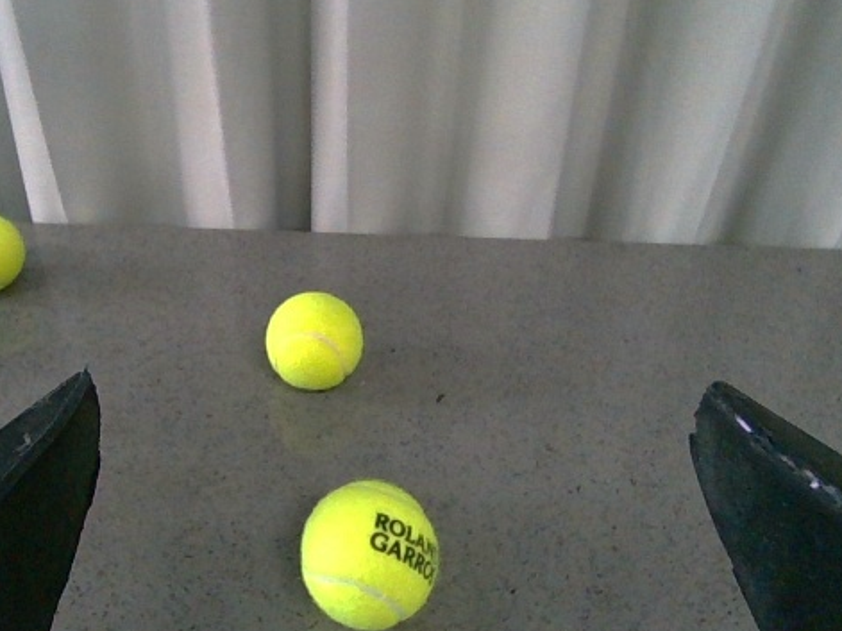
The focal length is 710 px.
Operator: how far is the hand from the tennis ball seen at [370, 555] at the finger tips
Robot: 262 mm.
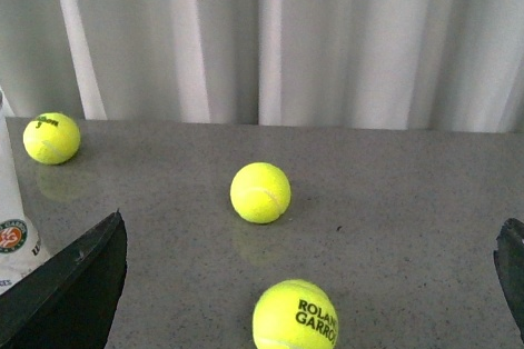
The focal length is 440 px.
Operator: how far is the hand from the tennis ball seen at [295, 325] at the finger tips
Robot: 263 mm.
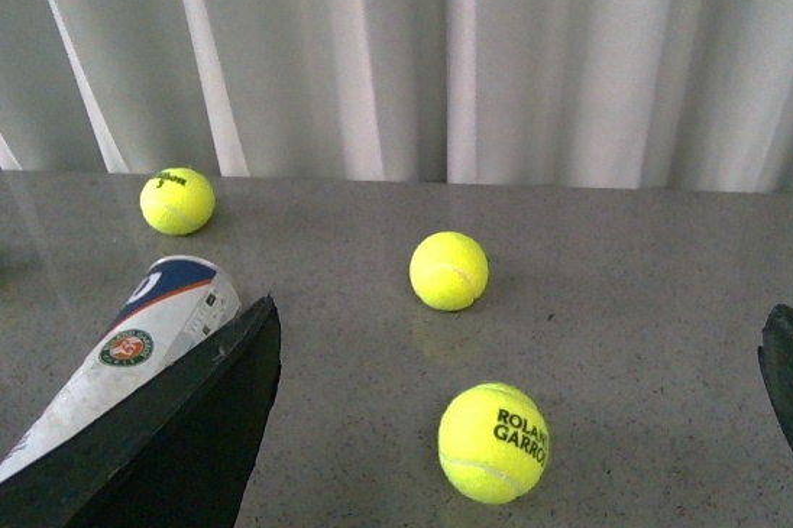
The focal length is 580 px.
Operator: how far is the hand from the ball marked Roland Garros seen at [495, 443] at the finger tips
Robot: 264 mm.
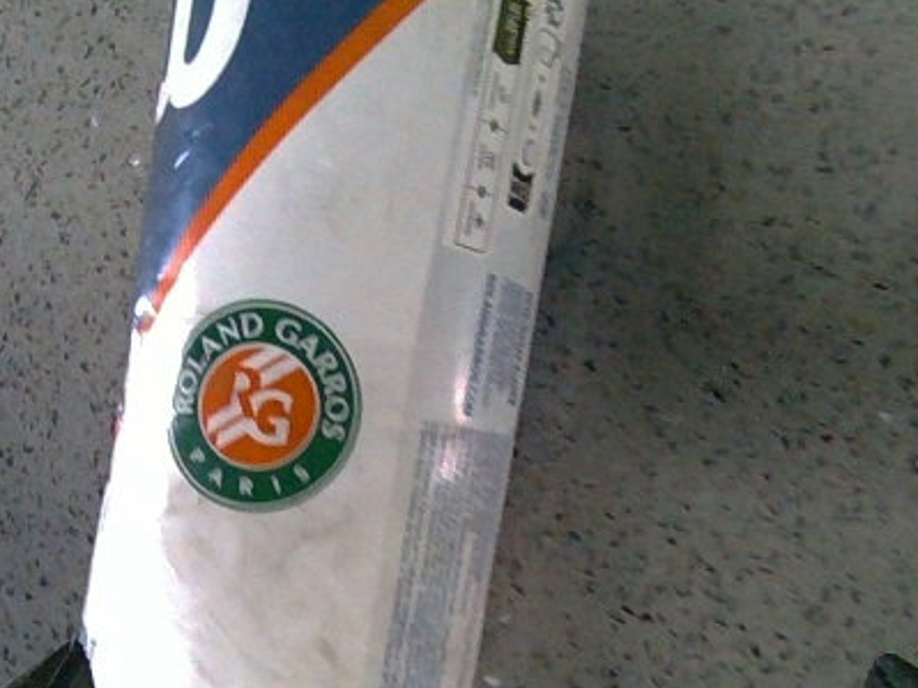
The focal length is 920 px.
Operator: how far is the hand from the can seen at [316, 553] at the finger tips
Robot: 39 mm.
